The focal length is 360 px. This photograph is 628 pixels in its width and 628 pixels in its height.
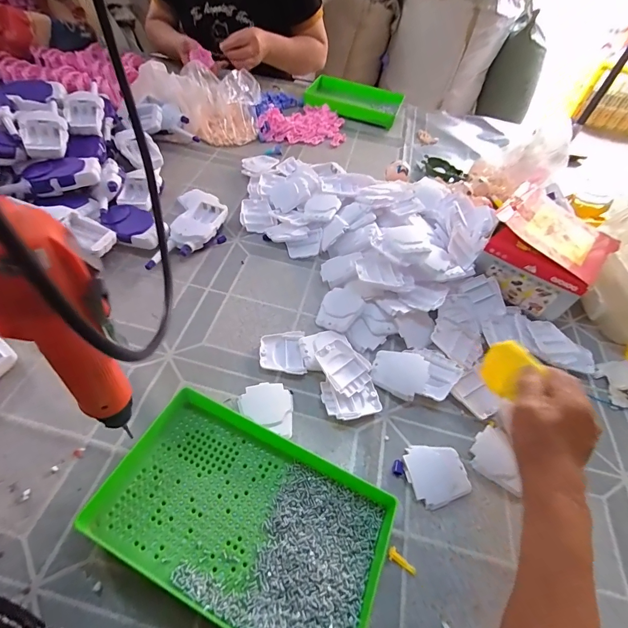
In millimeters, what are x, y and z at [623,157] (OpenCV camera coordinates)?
(1611, -817, 1924)

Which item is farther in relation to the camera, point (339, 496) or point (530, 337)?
point (530, 337)

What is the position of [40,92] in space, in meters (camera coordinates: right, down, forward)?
(-0.470, -0.380, 0.589)

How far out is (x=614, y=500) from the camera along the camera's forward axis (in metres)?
0.389

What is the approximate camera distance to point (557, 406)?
322 millimetres

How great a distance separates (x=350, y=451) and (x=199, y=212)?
1.392ft

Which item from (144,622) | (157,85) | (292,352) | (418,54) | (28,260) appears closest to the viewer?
(28,260)

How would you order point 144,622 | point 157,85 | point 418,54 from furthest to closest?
point 418,54 > point 157,85 > point 144,622

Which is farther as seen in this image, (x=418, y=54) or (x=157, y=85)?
(x=418, y=54)

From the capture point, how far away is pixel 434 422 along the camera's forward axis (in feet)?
1.403

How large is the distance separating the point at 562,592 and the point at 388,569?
0.446 ft

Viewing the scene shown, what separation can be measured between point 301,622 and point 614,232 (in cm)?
62.2

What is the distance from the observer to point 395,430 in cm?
41.4

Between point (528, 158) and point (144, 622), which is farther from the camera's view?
point (528, 158)

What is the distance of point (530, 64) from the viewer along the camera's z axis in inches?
62.69

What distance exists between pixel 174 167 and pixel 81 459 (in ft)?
1.739

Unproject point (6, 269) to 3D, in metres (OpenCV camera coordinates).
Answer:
(-0.123, -0.018, 0.137)

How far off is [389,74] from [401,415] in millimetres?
2038

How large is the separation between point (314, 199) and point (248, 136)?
0.266m

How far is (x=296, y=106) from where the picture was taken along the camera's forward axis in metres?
0.862

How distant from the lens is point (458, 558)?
0.343 meters

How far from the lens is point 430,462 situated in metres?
0.393

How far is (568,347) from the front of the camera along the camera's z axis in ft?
1.622
